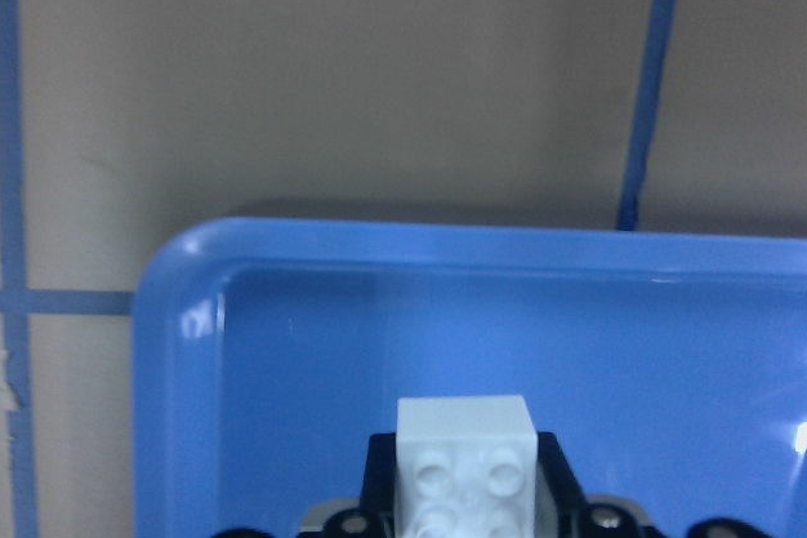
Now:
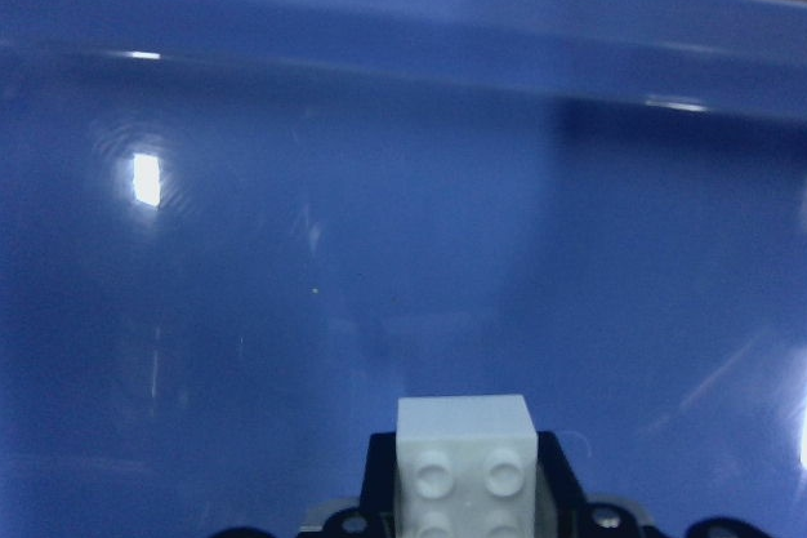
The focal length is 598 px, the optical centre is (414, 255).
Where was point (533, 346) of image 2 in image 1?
[586, 439]
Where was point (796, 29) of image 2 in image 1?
[751, 250]
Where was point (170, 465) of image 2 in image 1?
hidden
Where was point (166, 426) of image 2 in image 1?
hidden
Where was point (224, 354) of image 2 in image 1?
hidden
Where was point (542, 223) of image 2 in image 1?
[590, 359]
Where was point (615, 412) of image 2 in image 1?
[644, 479]
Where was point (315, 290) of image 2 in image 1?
hidden
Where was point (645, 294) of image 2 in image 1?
[661, 400]
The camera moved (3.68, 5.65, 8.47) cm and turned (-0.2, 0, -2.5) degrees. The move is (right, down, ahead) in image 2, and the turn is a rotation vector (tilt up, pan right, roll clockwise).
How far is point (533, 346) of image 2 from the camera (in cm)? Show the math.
Same point in image 1: (586, 439)
Lens distortion: small
With the camera's turn undone = (586, 439) rotated by (0.2, 0, 2.5) degrees = (578, 444)
Parallax in y = 444 - 346 = 98 px
Pixels from centre = 444 - 255 = 189 px
Depth = (focal length * move down - pixels from centre * move ahead) / parallax = (598 * 5.65 - 189 * 8.47) / 98 = (3378.7 - 1600.83) / 98 = 1777.87 / 98 = 18.1 cm
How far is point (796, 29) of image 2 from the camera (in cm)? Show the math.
Same point in image 1: (751, 250)
Lens distortion: small
With the camera's turn undone = (751, 250) rotated by (0.2, 0, 2.5) degrees = (751, 263)
Parallax in y = 263 - 29 = 234 px
Pixels from centre = 263 - 255 = 8 px
Depth = (focal length * move down - pixels from centre * move ahead) / parallax = (598 * 5.65 - 8 * 8.47) / 234 = (3378.7 - 67.76) / 234 = 3310.94 / 234 = 14.1 cm
